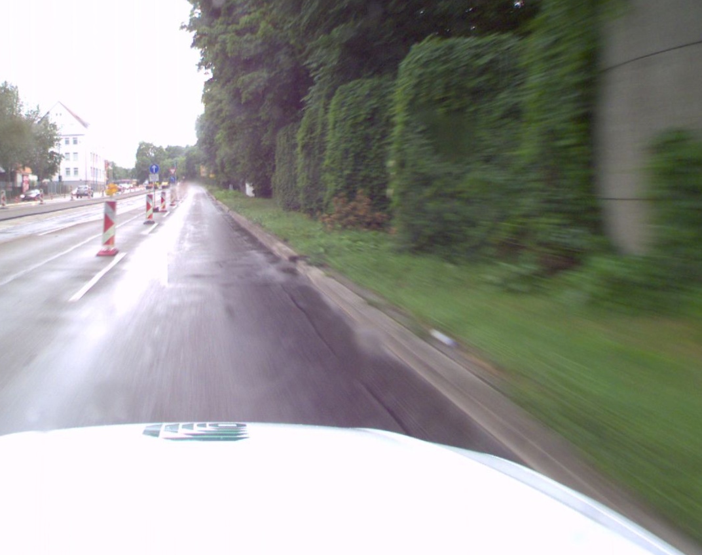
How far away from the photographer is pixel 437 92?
44.0 feet

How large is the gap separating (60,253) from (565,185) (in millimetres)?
10180

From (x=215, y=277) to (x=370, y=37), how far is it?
11292mm

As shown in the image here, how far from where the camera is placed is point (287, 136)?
28830 millimetres

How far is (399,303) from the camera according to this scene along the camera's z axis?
24.4 feet

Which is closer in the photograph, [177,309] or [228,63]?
[177,309]

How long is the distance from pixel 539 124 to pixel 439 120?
443 cm

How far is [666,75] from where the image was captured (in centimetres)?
730

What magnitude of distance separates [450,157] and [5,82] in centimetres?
6031

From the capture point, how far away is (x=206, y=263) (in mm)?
12311

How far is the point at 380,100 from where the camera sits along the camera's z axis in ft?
59.1

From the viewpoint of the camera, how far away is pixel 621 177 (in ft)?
26.8

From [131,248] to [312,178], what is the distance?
973cm

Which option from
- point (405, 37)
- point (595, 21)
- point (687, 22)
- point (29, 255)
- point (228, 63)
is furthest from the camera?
point (228, 63)

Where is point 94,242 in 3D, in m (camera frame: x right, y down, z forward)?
(-7.07, -0.86, 16.52)

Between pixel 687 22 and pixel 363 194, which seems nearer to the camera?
pixel 687 22

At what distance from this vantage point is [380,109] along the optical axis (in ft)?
59.0

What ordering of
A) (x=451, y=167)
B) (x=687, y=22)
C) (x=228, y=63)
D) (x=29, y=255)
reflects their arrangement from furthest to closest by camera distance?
(x=228, y=63) > (x=29, y=255) > (x=451, y=167) > (x=687, y=22)

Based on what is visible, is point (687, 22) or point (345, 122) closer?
point (687, 22)

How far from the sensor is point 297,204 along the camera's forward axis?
95.2 feet

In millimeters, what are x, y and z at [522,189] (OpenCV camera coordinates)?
(2213, -1234, 9506)

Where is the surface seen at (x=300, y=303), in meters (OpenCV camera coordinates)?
(-0.70, 0.32, 8.38)

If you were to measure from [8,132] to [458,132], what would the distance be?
196 feet
